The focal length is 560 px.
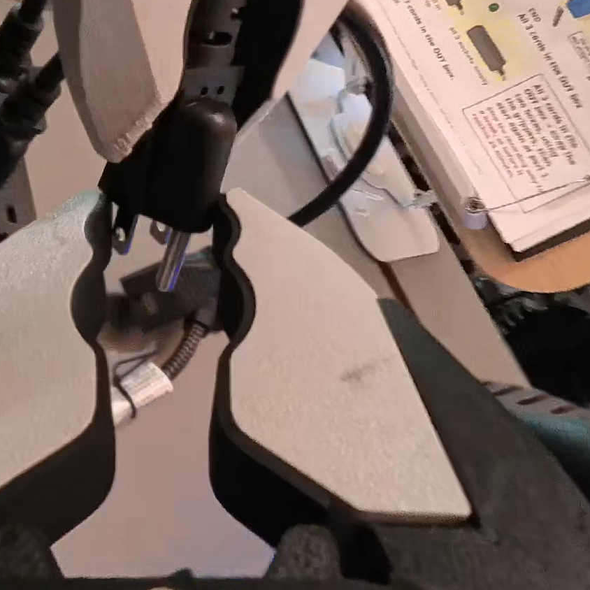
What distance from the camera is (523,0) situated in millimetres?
426

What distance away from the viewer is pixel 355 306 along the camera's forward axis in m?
0.10

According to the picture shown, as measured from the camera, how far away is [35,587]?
0.05 m

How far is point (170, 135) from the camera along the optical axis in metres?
0.11

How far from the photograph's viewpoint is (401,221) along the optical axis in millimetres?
584
